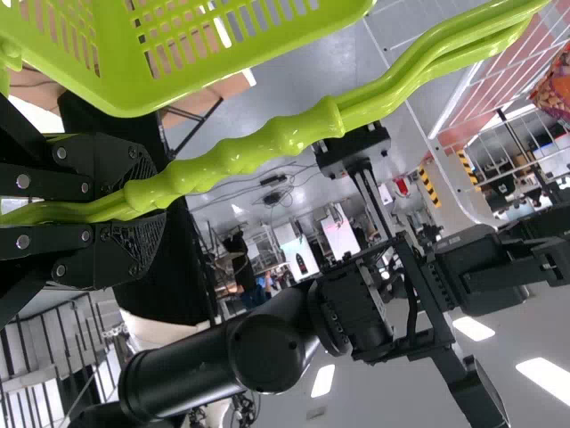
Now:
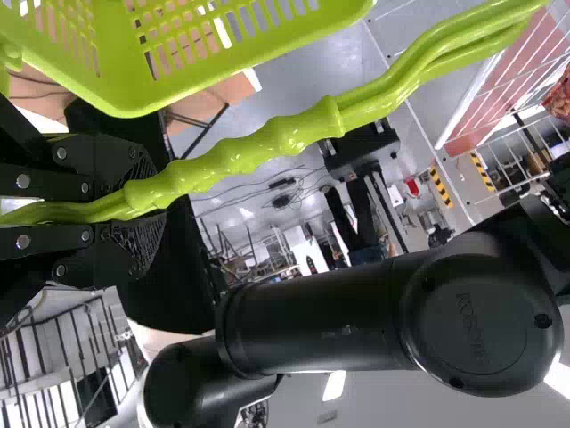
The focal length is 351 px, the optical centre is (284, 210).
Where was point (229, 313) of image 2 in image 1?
moved
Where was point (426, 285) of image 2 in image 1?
moved
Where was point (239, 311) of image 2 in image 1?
moved
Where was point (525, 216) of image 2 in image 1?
moved
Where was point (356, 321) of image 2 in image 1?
moved
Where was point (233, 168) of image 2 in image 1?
moved
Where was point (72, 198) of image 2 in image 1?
on the gripper
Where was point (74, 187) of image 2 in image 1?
on the gripper
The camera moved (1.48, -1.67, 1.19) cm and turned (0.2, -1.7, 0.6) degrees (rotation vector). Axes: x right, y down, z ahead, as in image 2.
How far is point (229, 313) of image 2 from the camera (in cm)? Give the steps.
Match in image 1: it moved, so can't triangulate
Estimated depth ≈ 28.6 cm
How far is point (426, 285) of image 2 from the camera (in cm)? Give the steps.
Match in image 1: it moved, so can't triangulate
Estimated depth ≈ 20.7 cm
